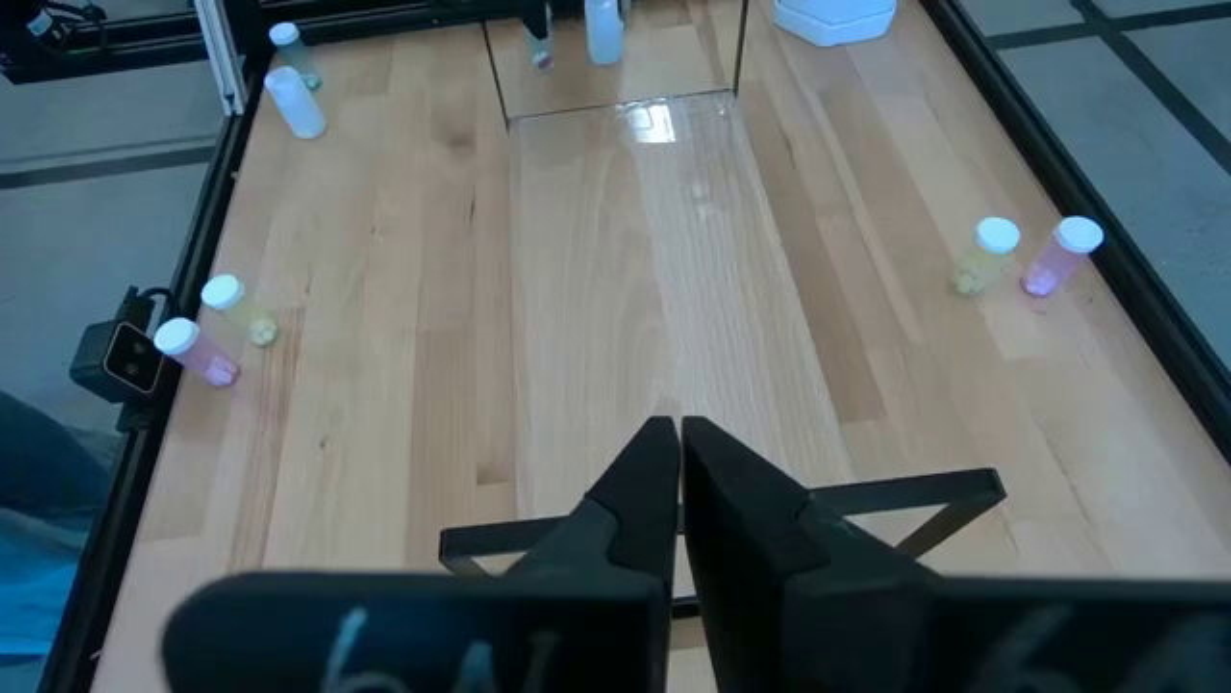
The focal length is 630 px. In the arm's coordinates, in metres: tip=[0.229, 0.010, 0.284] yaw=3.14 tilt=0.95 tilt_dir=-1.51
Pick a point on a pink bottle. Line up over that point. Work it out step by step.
Pink bottle: pixel (181, 343)
Where the gripper would land: (681, 658)
Error right in the image ≈ -0.332 m
Error up in the image ≈ 0.190 m
Image right, in the arm's axes = (cos(yaw), sin(yaw)) = (cos(3.14), sin(3.14)) = (-1.000, 0.002)
Image up, in the arm's axes = (-sin(yaw), cos(yaw)) = (-0.002, -1.000)
Move = error right × image right + error up × image up = -0.332 × (-1.000, 0.002) + 0.190 × (-0.002, -1.000) = (0.332, -0.191) m
Goal = tip + move = (0.229, 0.010) + (0.332, -0.191) = (0.561, -0.181) m
Distance to move = √(0.332² + (-0.191)²) = 0.383 m
Lined up before moving (within 0.02 m)? 0.383 ≥ 0.02, so no
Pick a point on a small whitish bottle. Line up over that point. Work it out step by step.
Small whitish bottle: pixel (224, 297)
Where the gripper would land: (681, 658)
Error right in the image ≈ -0.313 m
Error up in the image ≈ 0.227 m
Image right, in the arm's axes = (cos(yaw), sin(yaw)) = (cos(3.14), sin(3.14)) = (-1.000, 0.002)
Image up, in the arm's axes = (-sin(yaw), cos(yaw)) = (-0.002, -1.000)
Move = error right × image right + error up × image up = -0.313 × (-1.000, 0.002) + 0.227 × (-0.002, -1.000) = (0.313, -0.228) m
Goal = tip + move = (0.229, 0.010) + (0.313, -0.228) = (0.542, -0.218) m
Distance to move = √(0.313² + (-0.228)²) = 0.387 m
Lined up before moving (within 0.02 m)? 0.387 ≥ 0.02, so no
